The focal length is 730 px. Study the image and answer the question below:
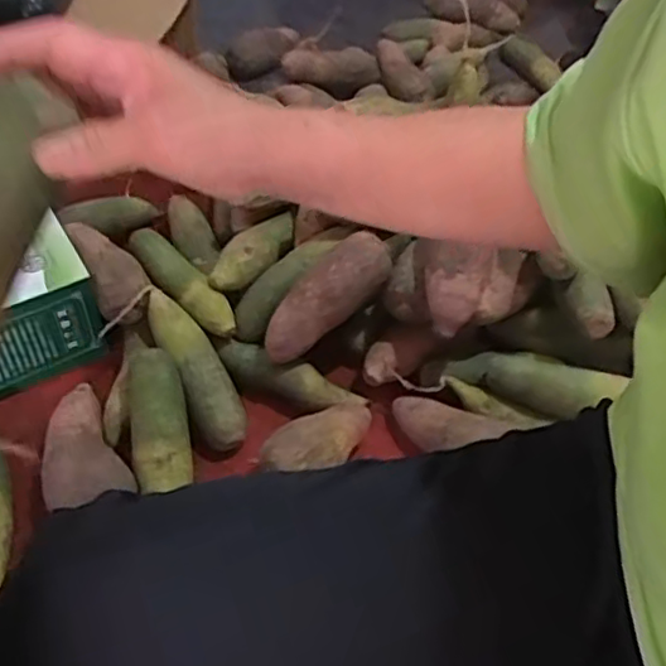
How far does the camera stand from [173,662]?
0.27 m

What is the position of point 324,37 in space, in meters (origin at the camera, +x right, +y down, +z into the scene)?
(-0.014, -0.498, 1.203)

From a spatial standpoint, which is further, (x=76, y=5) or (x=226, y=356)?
(x=76, y=5)

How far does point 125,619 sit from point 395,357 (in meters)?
0.63

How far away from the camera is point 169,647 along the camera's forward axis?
26.7cm

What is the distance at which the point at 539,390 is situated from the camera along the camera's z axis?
0.78 m

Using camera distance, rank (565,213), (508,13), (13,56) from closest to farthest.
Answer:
(13,56) → (565,213) → (508,13)

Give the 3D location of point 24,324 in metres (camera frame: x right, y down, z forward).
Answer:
(-0.338, -0.009, 0.797)

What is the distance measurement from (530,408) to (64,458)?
1.580 ft

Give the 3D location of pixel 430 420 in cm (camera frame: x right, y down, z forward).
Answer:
(10.8, 9.6, 80.9)

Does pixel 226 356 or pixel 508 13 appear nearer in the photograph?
pixel 226 356

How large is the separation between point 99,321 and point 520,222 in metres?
0.58

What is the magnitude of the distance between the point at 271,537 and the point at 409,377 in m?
0.60

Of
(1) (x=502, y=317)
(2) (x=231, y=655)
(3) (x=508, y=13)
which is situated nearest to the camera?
(2) (x=231, y=655)

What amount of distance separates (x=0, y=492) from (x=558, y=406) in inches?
22.36

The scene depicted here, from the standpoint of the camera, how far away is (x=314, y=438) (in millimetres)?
752

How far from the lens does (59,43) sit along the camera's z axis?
0.33 meters

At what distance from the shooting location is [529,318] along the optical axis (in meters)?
0.88

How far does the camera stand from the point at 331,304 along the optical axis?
813mm

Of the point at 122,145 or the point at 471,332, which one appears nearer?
the point at 122,145

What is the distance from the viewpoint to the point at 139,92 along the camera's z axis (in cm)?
33.1

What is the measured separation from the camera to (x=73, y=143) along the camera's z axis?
0.33 m

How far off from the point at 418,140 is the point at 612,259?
119 mm
